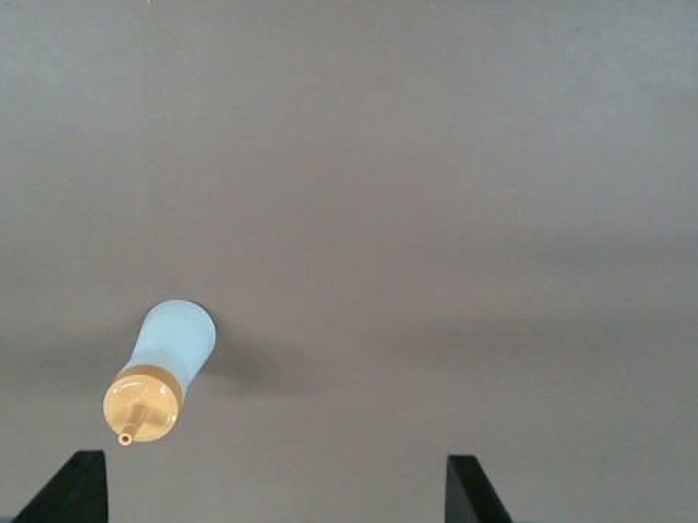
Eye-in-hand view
How far must I push the gripper forward so the fingertips line up with the bottle? Give it in cm. Leave out the unit.
32.4
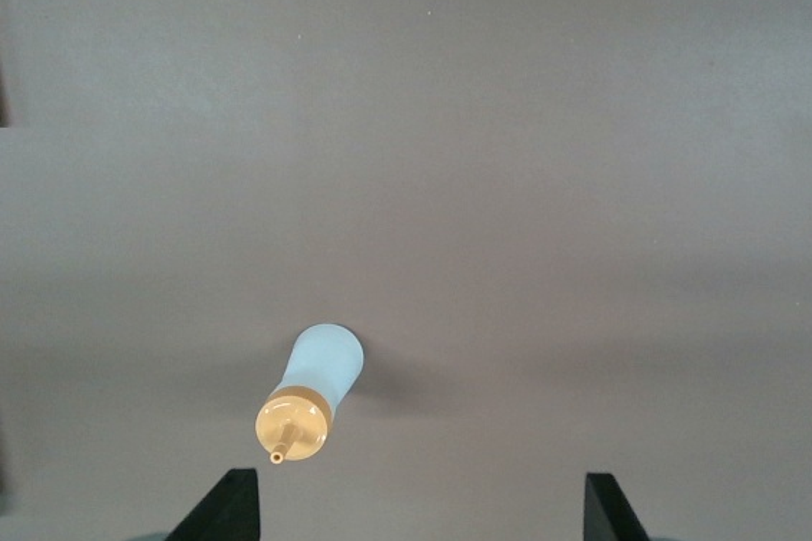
How far must I push the gripper forward so the fingertips line up with the bottle? Give it in cm. Leave out the unit.
32.3
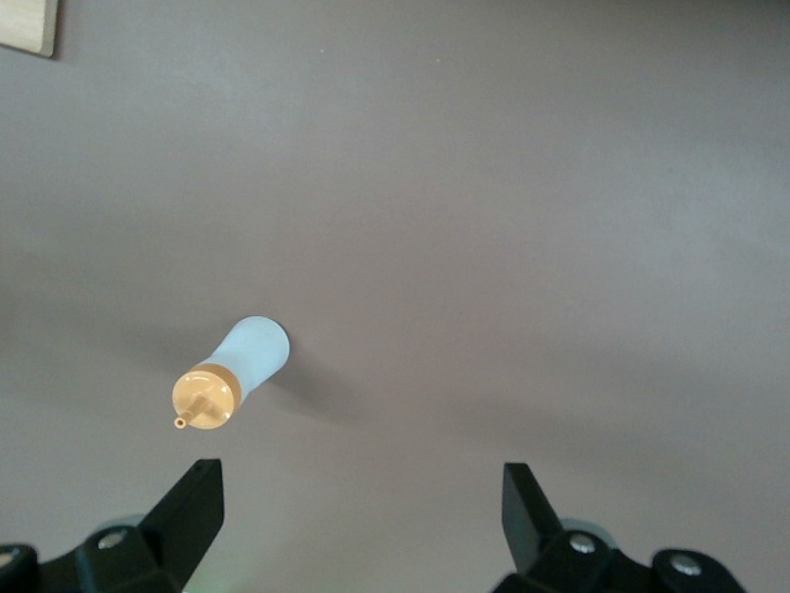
How far must I push the gripper forward so the fingertips line up with the bottle? Give it in cm. Leave out the unit.
30.6
